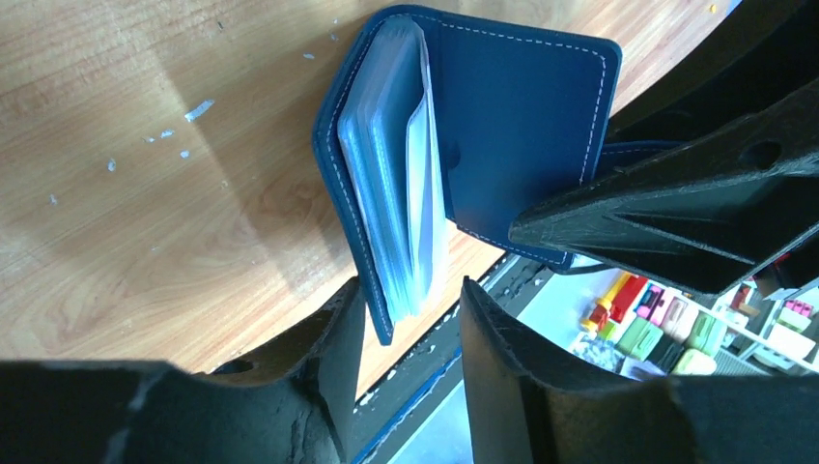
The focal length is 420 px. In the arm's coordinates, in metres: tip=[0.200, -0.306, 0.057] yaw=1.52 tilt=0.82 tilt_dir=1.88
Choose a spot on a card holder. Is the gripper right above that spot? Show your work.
Card holder: at (522, 79)
Spot straight below the gripper: (400, 276)
Offset right in the picture ≈ 0.047 m
Offset up in the picture ≈ 0.063 m
Picture right, in the arm's axes = (cos(yaw), sin(yaw)) = (cos(1.52), sin(1.52)) = (0.051, 0.999)
Picture up, in the arm's axes = (-sin(yaw), cos(yaw)) = (-0.999, 0.051)
Move = offset right × picture right + offset up × picture up = 0.047 × (0.051, 0.999) + 0.063 × (-0.999, 0.051) = (-0.061, 0.050) m
New position = tip + move = (0.200, -0.306) + (-0.061, 0.050) = (0.139, -0.256) m
Distance to move = √((-0.061)² + 0.050²) = 0.079 m
Lined up (within 0.02 m)? 0.079 ≥ 0.02, so no
